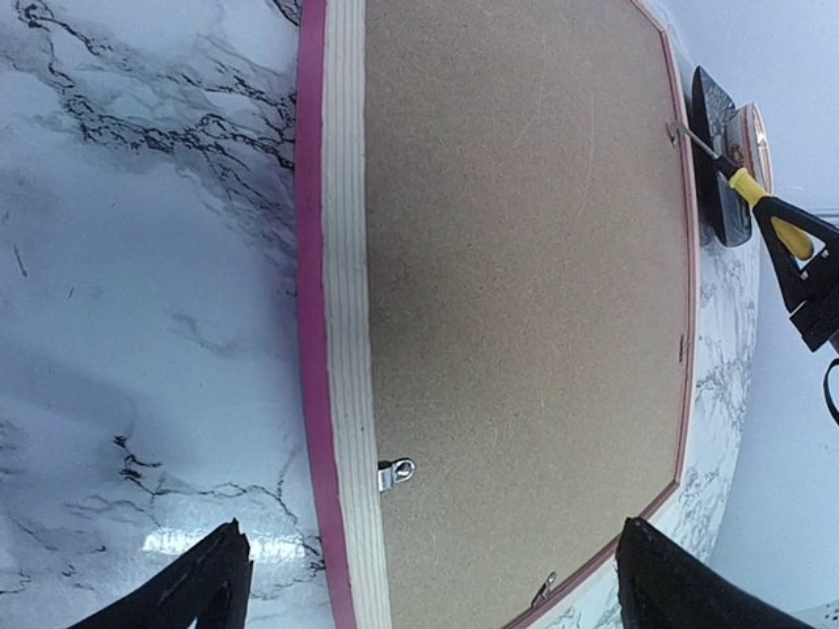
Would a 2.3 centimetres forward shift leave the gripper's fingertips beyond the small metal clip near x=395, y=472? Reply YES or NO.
NO
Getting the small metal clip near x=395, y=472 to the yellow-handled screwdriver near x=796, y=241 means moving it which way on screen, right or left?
right
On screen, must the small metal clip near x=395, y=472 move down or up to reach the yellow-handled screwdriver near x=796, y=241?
up
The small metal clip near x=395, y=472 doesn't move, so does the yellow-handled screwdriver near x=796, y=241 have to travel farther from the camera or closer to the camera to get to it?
closer
